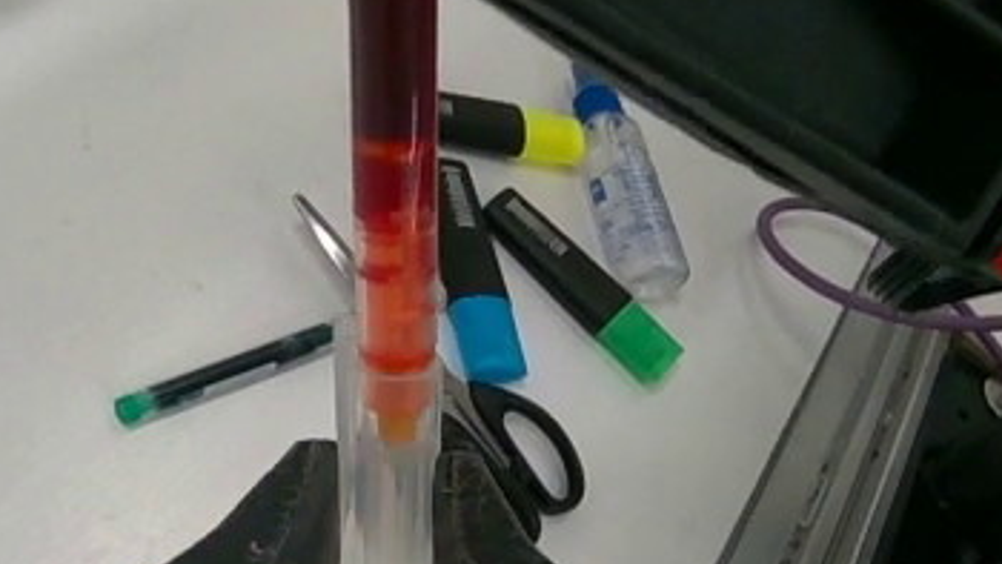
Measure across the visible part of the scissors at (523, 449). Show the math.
Physical size ≈ 5.7 cm
Opposite edges: (477, 384), (566, 510)
Apparent size = √((566 - 477)² + (510 - 384)²) = 154 px
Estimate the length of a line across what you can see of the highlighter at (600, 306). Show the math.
Physical size ≈ 10.3 cm
Opposite edges: (493, 198), (667, 373)
Apparent size = √((667 - 493)² + (373 - 198)²) = 247 px
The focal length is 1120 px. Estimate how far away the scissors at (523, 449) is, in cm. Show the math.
Depth = focal length × physical size / apparent size = 1120 × 5.7 / 154 = 41.5 cm
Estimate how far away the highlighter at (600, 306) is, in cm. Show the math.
Depth = focal length × physical size / apparent size = 1120 × 10.3 / 247 = 46.7 cm
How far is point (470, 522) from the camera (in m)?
0.113
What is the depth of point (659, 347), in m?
0.469
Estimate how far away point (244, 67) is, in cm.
46.6
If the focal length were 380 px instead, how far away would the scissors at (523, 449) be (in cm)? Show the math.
Depth = focal length × physical size / apparent size = 380 × 5.7 / 154 = 14.1 cm
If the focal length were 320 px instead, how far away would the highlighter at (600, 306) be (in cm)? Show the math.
Depth = focal length × physical size / apparent size = 320 × 10.3 / 247 = 13.3 cm
